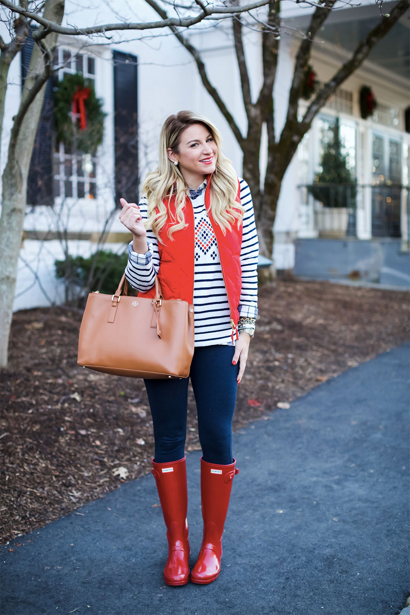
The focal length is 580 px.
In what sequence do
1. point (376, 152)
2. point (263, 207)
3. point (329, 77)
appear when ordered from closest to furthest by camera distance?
point (263, 207), point (329, 77), point (376, 152)

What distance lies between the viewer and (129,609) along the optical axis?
228 cm

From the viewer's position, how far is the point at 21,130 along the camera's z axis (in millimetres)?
4168

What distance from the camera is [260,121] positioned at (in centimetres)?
796

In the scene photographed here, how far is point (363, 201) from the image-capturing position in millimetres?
12922

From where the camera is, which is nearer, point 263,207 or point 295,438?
point 295,438

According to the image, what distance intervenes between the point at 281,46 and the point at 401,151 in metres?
7.29

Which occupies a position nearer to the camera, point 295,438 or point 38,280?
point 295,438

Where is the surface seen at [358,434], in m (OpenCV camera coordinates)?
(1.11, 0.93, 4.19)

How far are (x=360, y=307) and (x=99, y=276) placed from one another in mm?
3955

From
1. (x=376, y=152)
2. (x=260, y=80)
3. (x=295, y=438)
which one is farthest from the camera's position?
(x=376, y=152)

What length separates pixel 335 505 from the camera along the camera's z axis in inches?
124

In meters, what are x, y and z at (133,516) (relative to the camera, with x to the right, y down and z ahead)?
(-0.38, 1.12, 3.07)

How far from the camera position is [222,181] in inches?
94.6

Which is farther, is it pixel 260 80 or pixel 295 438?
pixel 260 80

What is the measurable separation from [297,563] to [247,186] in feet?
5.59

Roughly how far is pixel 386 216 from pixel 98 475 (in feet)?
42.5

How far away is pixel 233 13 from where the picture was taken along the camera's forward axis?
2432 millimetres

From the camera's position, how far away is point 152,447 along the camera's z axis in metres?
3.89

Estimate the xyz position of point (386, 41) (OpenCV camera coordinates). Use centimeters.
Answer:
(353, -517, 1119)

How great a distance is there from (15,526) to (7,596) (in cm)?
58

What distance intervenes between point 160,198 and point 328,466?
219 cm

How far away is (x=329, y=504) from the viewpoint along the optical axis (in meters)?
3.17
